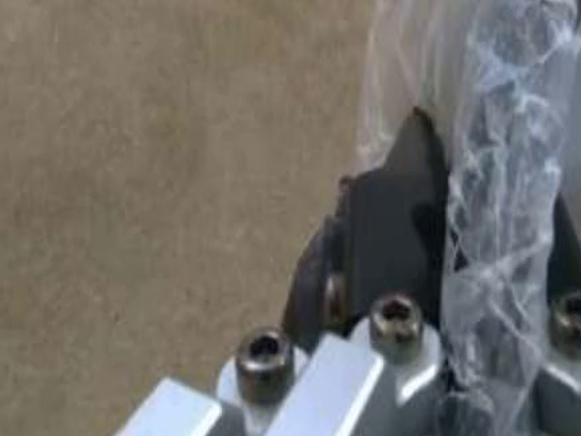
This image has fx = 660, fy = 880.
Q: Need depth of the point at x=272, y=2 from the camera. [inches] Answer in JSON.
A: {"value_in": 24.6}
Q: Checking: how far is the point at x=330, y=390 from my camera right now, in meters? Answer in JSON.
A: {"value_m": 0.087}
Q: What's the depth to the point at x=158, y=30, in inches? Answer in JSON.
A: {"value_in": 23.0}
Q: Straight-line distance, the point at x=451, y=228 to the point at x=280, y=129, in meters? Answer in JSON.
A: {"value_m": 0.480}
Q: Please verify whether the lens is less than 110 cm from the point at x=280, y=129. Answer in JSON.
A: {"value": true}
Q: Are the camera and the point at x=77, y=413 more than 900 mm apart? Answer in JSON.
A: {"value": false}
